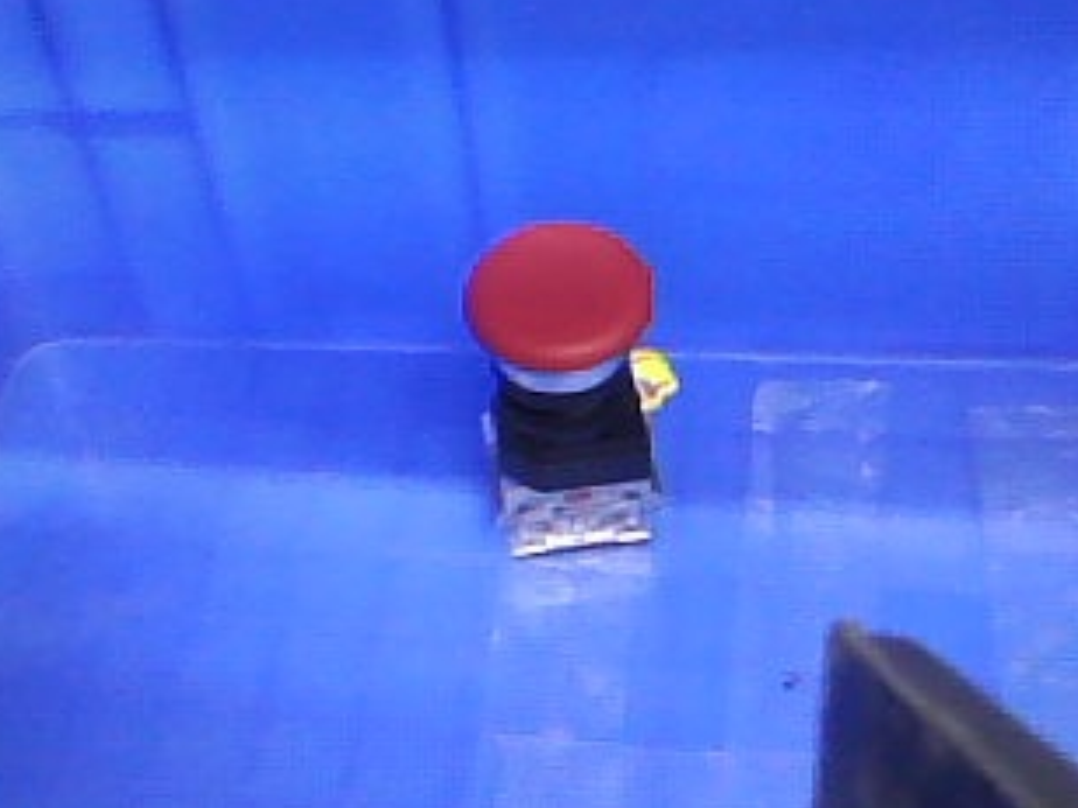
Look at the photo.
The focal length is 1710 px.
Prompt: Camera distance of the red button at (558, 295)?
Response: Roughly 33.9 centimetres from the viewpoint.

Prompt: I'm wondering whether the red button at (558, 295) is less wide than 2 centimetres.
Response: No.

